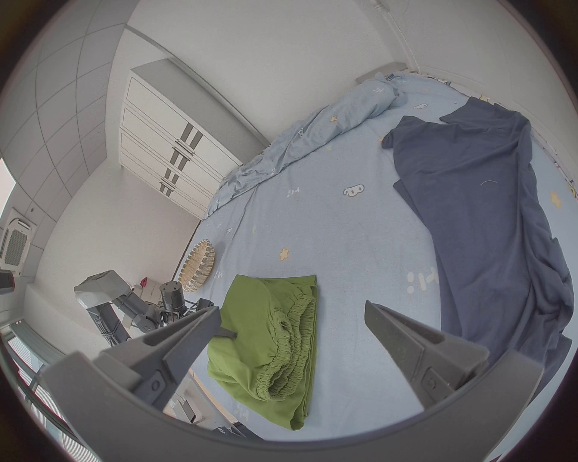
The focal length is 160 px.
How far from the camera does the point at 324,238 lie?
0.343m

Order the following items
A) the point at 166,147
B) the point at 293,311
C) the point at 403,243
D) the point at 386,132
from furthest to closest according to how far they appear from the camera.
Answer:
the point at 166,147
the point at 386,132
the point at 293,311
the point at 403,243

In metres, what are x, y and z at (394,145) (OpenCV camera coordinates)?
(0.262, -0.213, 0.309)

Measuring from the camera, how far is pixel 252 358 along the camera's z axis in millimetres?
247

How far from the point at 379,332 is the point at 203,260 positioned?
2.158ft

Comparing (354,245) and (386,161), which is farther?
(386,161)

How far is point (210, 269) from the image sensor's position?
2.067 ft

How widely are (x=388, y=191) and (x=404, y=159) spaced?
3.62 inches

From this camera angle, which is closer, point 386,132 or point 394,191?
point 394,191

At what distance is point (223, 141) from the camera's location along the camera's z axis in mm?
1285

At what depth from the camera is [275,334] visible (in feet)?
0.839

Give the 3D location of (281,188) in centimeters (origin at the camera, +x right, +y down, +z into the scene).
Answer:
(-2.7, -17.4, 62.0)

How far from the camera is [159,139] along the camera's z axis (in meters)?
1.226

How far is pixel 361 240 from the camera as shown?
281 millimetres

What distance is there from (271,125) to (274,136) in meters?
0.137

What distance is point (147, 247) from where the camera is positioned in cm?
218.1

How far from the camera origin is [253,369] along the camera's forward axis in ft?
0.745

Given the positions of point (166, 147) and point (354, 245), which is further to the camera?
point (166, 147)

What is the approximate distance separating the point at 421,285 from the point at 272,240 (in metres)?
0.383

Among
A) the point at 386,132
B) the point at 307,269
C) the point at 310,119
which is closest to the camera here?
the point at 307,269

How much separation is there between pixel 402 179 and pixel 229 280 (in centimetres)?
57.1

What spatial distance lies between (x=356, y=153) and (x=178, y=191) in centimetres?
238.1

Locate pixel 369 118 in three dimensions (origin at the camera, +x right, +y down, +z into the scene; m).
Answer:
(0.314, -0.436, 0.478)
